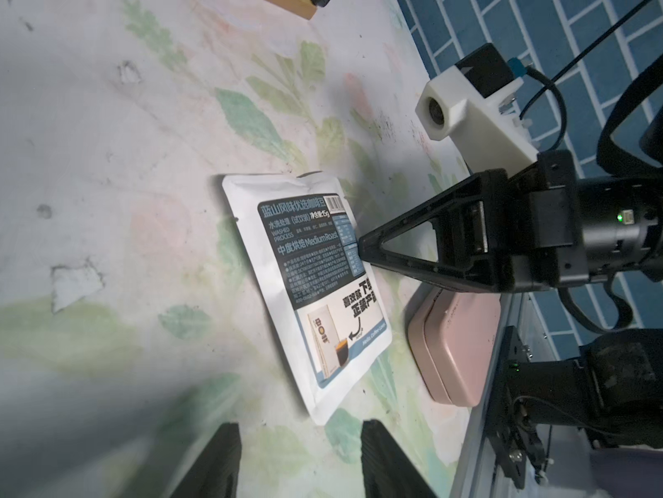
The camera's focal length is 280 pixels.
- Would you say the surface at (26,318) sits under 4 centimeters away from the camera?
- No.
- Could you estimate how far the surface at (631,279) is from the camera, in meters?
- 0.521 meters.
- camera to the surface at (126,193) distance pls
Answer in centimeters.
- 10.2 centimeters.
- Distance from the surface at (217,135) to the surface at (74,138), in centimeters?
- 6.0 centimeters.
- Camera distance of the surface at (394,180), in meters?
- 0.289 meters.
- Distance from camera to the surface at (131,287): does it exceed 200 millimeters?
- No.
